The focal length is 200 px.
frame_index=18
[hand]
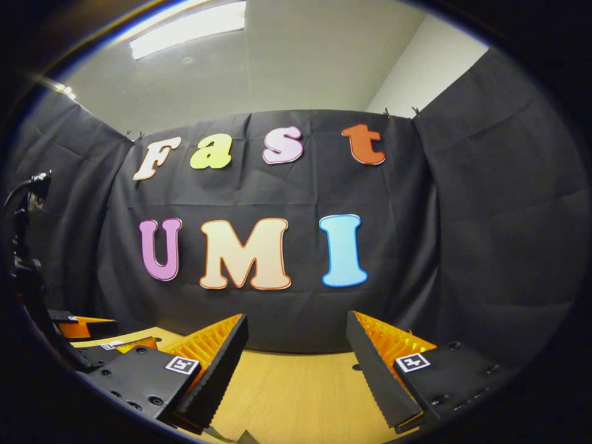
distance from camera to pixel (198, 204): 77.7 cm
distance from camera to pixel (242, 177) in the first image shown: 83.1 cm
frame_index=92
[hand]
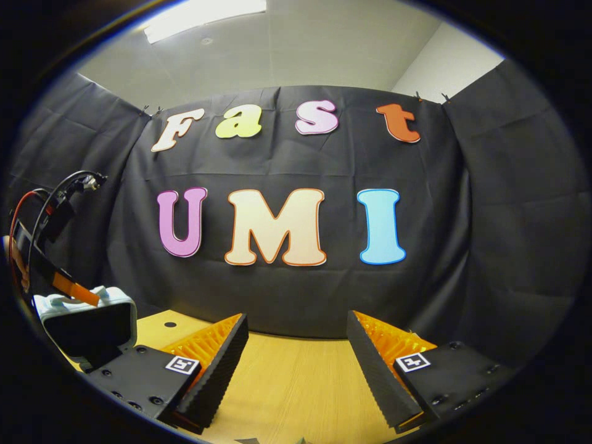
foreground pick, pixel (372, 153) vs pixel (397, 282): pixel (397, 282)
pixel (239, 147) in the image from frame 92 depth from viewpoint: 76.5 cm
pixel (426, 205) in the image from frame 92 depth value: 65.4 cm
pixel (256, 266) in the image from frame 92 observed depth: 66.7 cm
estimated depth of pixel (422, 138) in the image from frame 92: 70.9 cm
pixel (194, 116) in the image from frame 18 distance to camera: 211.3 cm
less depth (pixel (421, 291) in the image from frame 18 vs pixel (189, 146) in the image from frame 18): pixel (421, 291) in the image from frame 18
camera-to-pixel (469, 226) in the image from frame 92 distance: 62.2 cm
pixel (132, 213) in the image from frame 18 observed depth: 76.3 cm
